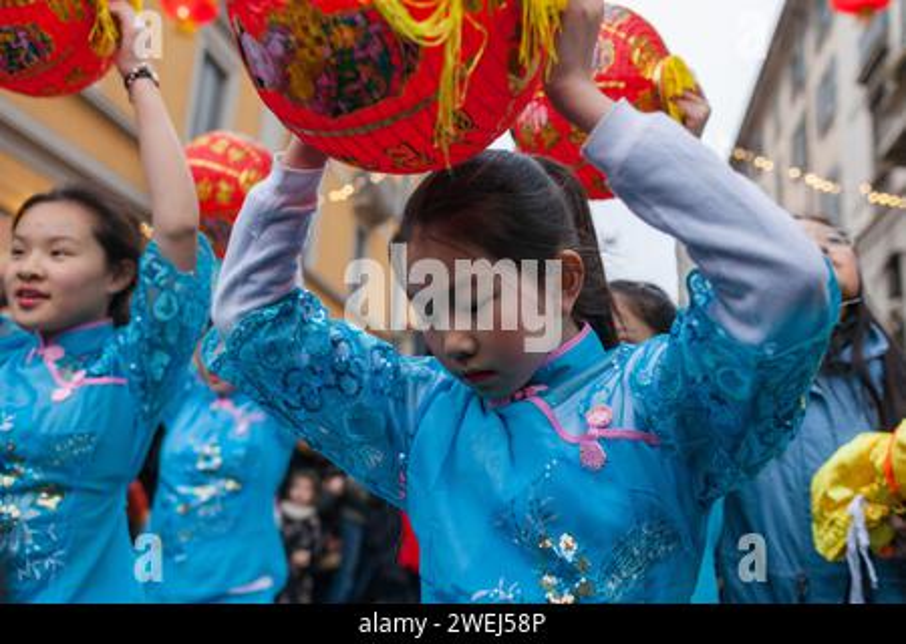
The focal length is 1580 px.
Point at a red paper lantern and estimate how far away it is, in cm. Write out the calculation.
Position in the image: (224, 180)
Edges: (218, 256), (232, 133)
Size in the image = √((232 − 218)² + (256 − 133)²) = 124 px
Real size ≈ 30.0 cm
Depth = focal length × real size / size in the image = 1580 × 30.0 / 124 = 382.3 cm
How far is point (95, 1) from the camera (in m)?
2.721
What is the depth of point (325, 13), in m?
2.024
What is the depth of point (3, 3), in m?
2.594
